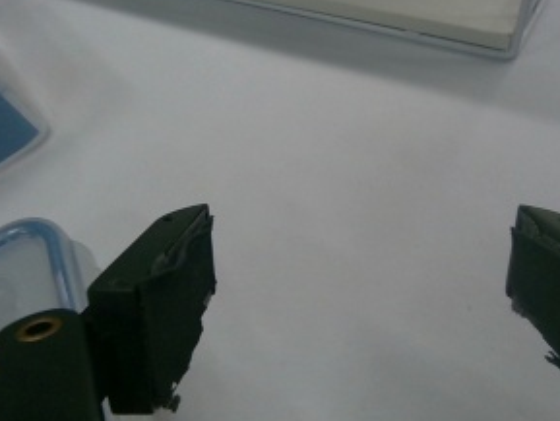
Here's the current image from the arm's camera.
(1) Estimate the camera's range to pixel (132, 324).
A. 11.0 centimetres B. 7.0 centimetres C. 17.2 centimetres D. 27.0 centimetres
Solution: B.
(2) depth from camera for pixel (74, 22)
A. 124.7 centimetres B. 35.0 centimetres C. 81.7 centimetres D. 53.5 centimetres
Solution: B.
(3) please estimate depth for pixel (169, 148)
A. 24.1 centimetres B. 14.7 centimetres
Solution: A.
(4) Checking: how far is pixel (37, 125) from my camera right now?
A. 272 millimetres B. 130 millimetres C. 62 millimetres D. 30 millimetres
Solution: A.
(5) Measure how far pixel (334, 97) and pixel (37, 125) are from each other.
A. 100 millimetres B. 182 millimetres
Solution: B.
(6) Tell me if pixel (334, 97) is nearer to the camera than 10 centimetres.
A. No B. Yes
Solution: A.
